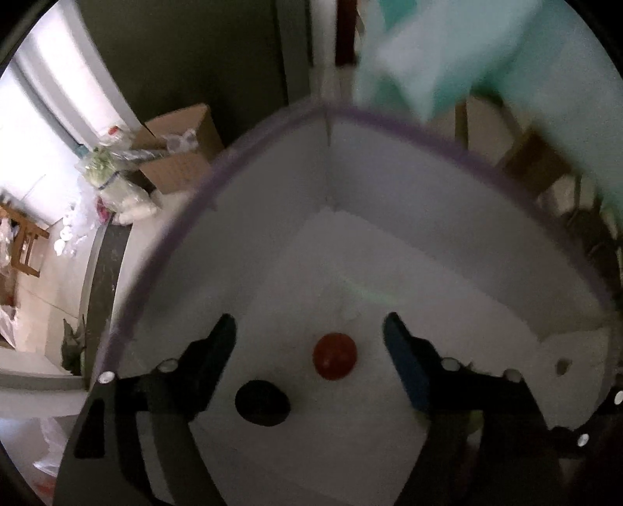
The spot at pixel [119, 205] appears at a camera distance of 71.3 centimeters.
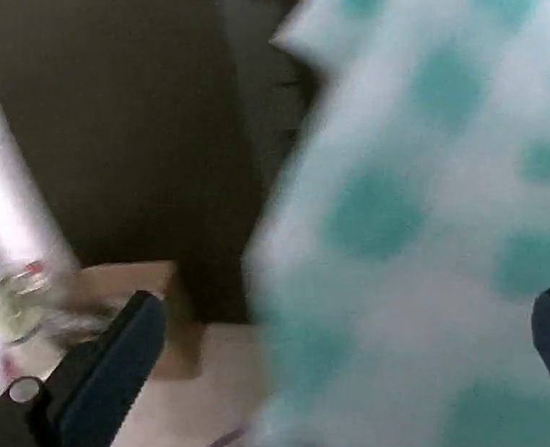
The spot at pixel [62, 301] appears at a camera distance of 97.9 centimeters.
